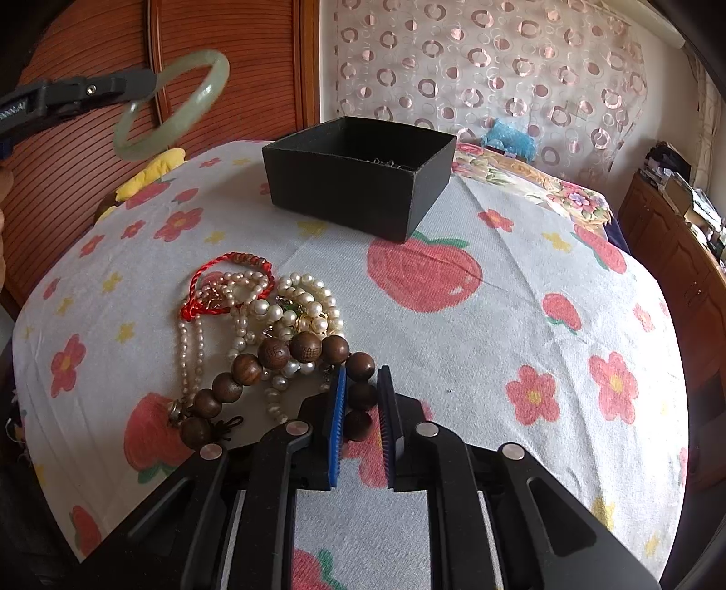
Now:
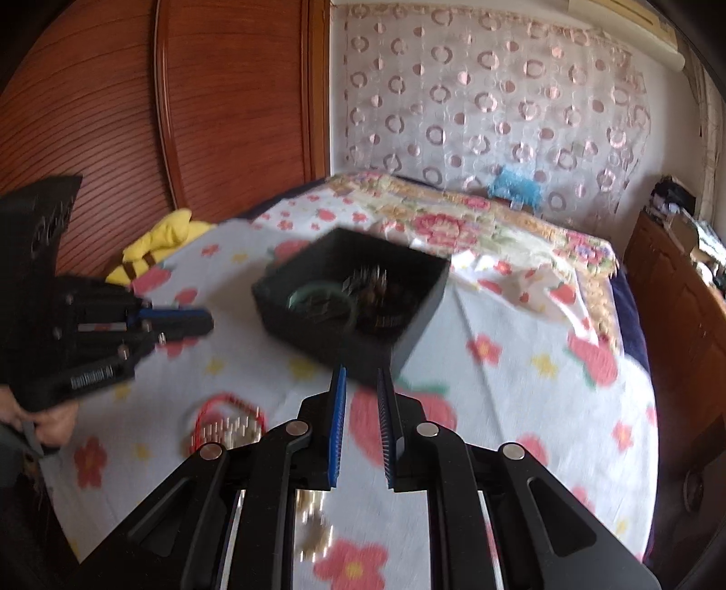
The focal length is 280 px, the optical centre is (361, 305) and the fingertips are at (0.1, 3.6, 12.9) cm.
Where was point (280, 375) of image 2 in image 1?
[289, 235]
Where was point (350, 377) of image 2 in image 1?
[364, 232]
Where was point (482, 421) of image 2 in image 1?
[506, 272]
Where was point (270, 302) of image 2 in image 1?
[280, 152]
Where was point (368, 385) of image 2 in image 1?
[384, 238]
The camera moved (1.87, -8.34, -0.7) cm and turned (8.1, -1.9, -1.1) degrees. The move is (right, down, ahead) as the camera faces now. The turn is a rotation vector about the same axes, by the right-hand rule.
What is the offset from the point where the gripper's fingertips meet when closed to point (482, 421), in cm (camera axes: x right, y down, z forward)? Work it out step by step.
Match in image 1: (506, 272)
Lens distortion: too large to triangulate
Depth ≈ 18.4 cm
Right of the camera ≈ 9.1 cm
Down from the camera ≈ 8.7 cm
From the fingertips = (right, down, depth) - fingertips = (9.1, 8.7, 18.4) - (0.1, 3.6, 12.9) = (9.0, 5.1, 5.5) cm
Would closing now pinch that exact spot? no
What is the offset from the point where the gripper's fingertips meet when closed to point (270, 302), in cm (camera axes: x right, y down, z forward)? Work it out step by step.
Match in image 1: (280, 152)
Lens distortion: too large to triangulate
Depth ≈ 20.5 cm
Right of the camera ≈ -7.0 cm
Down from the camera ≈ -0.2 cm
From the fingertips = (right, down, depth) - fingertips = (-7.0, -0.2, 20.5) - (0.1, 3.6, 12.9) = (-7.1, -3.8, 7.6) cm
Would closing now pinch that exact spot? no
